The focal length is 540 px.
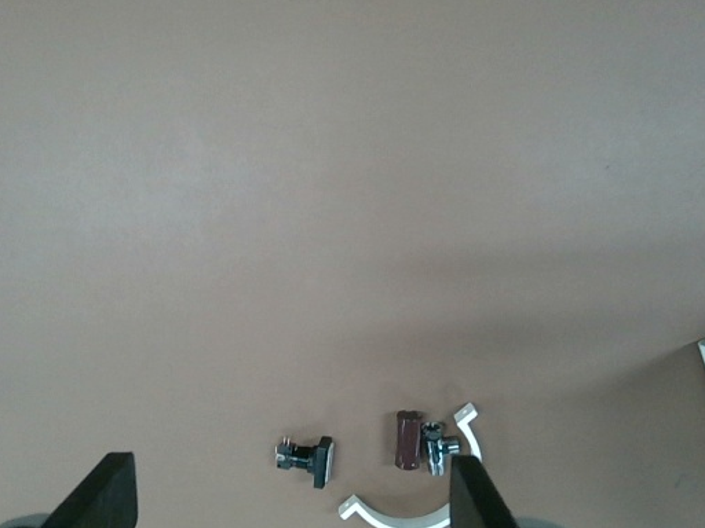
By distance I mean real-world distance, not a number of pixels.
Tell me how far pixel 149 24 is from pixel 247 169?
189 mm

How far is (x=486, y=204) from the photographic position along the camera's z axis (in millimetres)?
606

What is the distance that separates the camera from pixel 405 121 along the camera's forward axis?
596 millimetres

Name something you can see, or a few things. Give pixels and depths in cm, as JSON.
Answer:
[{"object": "red button", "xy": [406, 439], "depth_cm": 60.3}]

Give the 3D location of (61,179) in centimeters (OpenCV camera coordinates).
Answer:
(-32.8, -9.5, 58.6)

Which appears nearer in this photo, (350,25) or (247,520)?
(350,25)

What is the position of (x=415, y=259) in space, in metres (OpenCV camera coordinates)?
(0.070, -0.005, 0.608)

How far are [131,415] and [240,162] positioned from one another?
323 mm

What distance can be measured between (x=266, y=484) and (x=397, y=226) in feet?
1.123

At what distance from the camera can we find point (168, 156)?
58.9 centimetres

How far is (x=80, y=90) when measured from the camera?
1.903ft

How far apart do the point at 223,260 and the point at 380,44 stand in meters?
0.294

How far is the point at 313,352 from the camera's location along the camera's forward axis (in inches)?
24.11

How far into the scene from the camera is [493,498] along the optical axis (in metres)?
0.124

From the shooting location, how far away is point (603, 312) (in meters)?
0.621

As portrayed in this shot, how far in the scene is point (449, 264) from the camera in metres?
0.610
